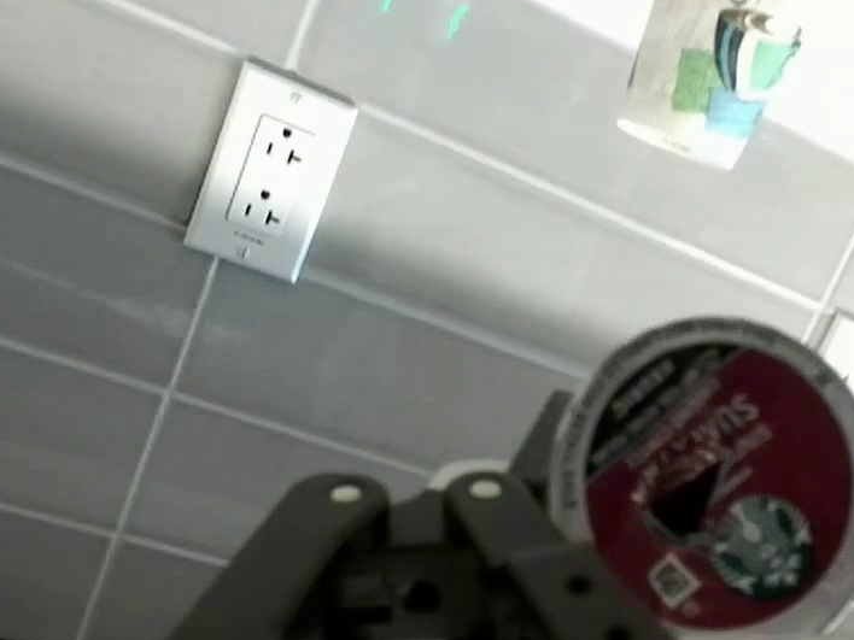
> Suppose a caption reads 'the single-serve coffee pod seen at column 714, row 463 appears on the right side of the wall outlet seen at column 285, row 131'. Is the caption correct?
yes
> Dragging both straight at the camera, does the wall outlet reach it before the single-serve coffee pod?
no
> If you scatter-plot the objects' pixel coordinates on matplotlib's default y-up axes without inverting them, which of the single-serve coffee pod or the wall outlet is plotted higher?
the single-serve coffee pod
> If the single-serve coffee pod is handed over to where the wall outlet sits, which way does it travel in the image, left or right?
left
> If this image loads line by line from the top down, which of the single-serve coffee pod or the wall outlet appears on screen first?
the wall outlet
